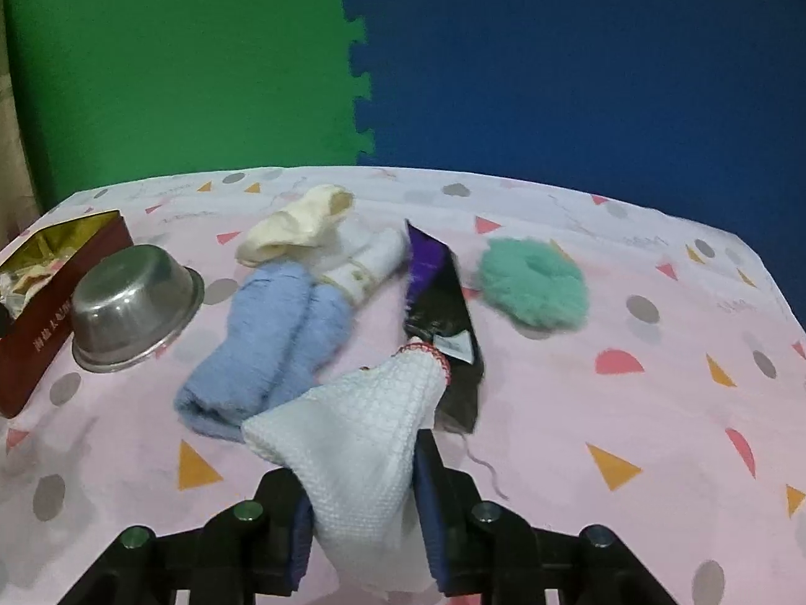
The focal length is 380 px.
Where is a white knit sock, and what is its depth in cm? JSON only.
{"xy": [367, 436], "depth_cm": 10.7}
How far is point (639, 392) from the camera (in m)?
0.186
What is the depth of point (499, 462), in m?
0.169
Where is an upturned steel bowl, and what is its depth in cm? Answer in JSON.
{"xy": [131, 305], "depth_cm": 22.8}
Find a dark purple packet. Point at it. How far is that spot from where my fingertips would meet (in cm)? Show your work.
Where the fingertips would meet: at (368, 440), depth ≈ 12.9 cm
Dark purple packet: at (438, 305), depth ≈ 20.8 cm
Forward = object depth - fingertip depth = 20.8 - 12.9 = 7.9 cm
Right of the fingertips ≈ 3.9 cm
Down from the fingertips ≈ -5.3 cm
Total distance = √(forward² + right² + down²) = √(7.9² + 3.9² + (-5.3)²) = 10.3 cm
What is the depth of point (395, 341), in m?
0.231
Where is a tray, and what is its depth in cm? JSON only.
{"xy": [44, 330], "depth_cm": 23.1}
